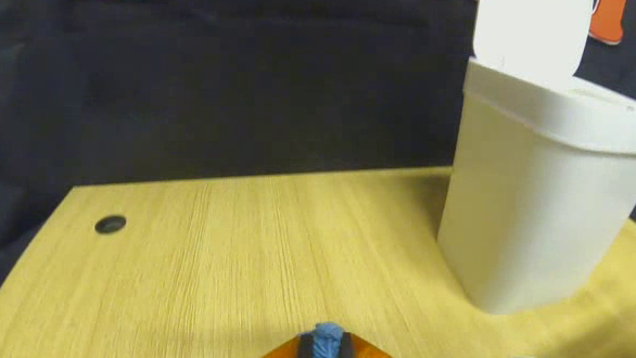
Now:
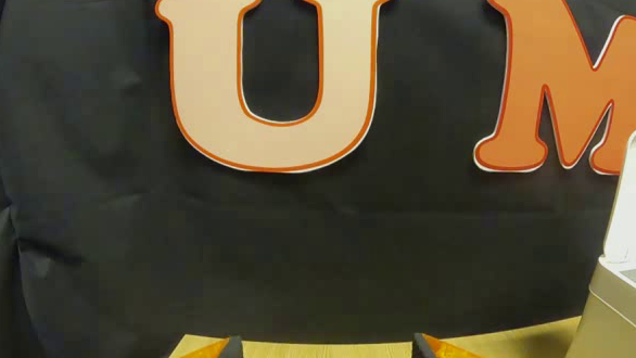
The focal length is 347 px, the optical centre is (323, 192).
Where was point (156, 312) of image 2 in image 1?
[42, 164]
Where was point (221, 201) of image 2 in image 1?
[94, 32]
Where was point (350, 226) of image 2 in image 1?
[211, 41]
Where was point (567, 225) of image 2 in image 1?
[445, 50]
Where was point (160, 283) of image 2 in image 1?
[44, 131]
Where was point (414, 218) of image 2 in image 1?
[274, 30]
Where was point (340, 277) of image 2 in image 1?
[207, 97]
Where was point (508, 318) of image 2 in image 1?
[393, 151]
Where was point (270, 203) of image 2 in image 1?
[137, 26]
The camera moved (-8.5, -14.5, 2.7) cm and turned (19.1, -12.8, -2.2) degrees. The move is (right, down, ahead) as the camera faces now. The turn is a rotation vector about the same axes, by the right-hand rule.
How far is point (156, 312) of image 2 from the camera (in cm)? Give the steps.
In image 1: (42, 164)
Lens distortion: too large to triangulate
Estimated depth ≈ 53.9 cm
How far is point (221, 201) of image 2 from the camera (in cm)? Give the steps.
In image 1: (94, 32)
Lens distortion: too large to triangulate
Estimated depth ≈ 49.2 cm
